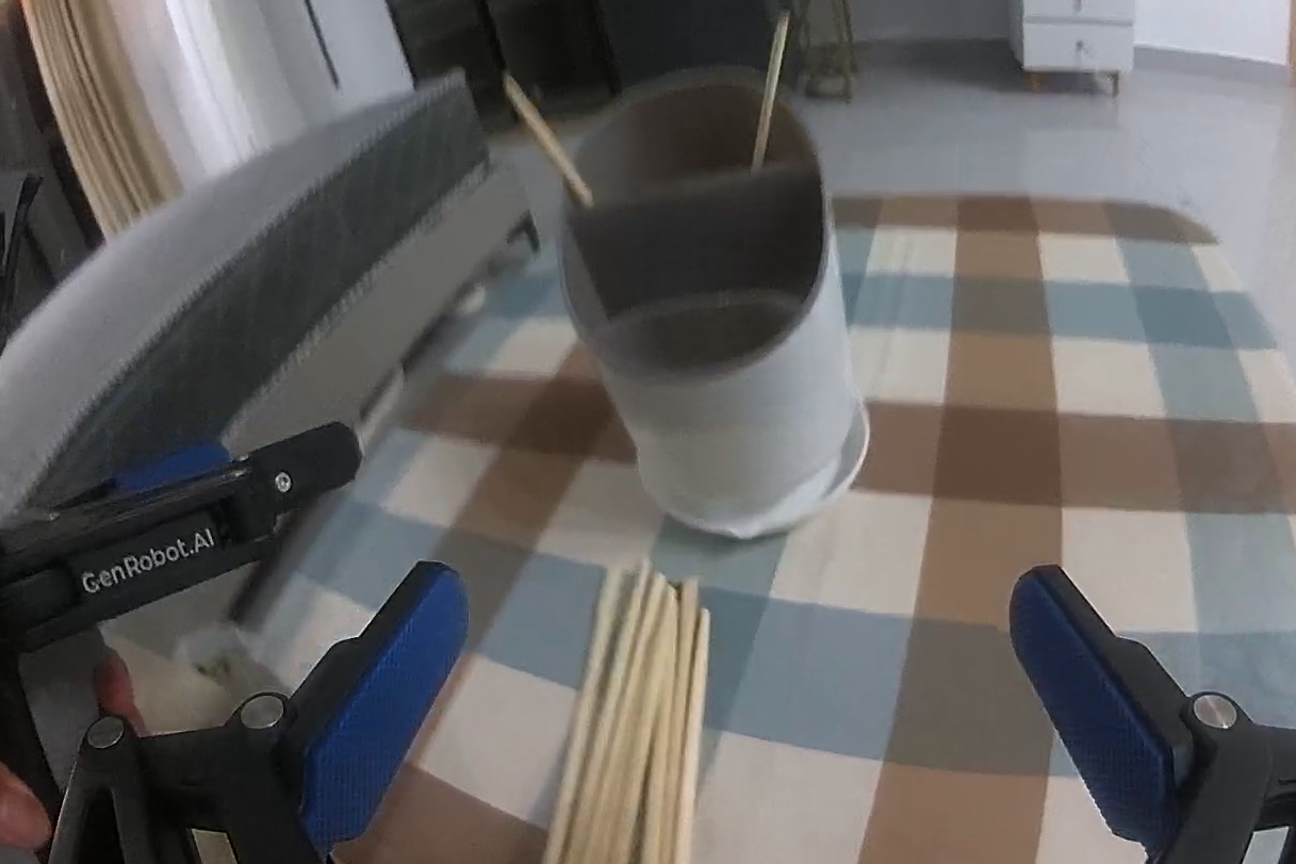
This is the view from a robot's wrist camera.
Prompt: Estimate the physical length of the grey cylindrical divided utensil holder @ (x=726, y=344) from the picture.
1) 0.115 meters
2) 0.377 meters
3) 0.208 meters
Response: 3

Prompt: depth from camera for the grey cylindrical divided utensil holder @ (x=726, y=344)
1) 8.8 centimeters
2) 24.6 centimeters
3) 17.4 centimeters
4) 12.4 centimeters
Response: 2

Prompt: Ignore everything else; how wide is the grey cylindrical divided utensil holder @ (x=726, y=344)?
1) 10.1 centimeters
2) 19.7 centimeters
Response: 1

